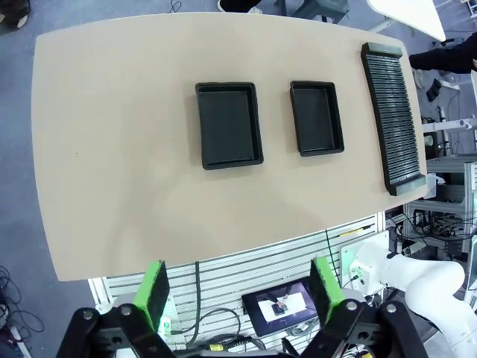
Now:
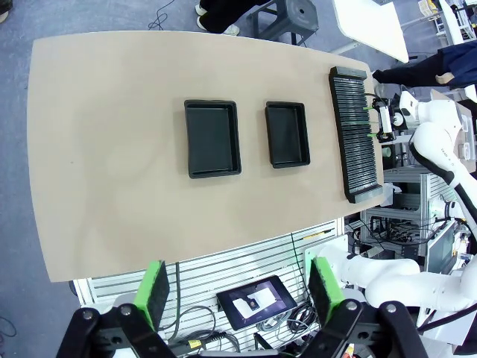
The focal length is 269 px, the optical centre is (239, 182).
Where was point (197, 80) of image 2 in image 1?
[210, 62]
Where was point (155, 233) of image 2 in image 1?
[167, 231]
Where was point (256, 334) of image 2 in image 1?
[284, 339]
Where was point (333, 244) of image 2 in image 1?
[373, 241]
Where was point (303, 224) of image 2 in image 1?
[336, 219]
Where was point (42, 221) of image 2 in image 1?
[48, 219]
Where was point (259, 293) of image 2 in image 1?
[289, 295]
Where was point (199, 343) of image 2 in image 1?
[221, 348]
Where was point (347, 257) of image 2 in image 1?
[387, 256]
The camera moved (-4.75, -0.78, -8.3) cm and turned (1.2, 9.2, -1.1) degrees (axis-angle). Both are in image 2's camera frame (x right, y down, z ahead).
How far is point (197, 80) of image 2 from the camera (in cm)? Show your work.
In image 1: (210, 62)
Lens distortion: too large to triangulate
Depth by eye ≈ 65.8 cm
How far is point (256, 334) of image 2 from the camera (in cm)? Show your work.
In image 1: (284, 339)
Lens distortion: too large to triangulate
Depth by eye ≈ 85.8 cm
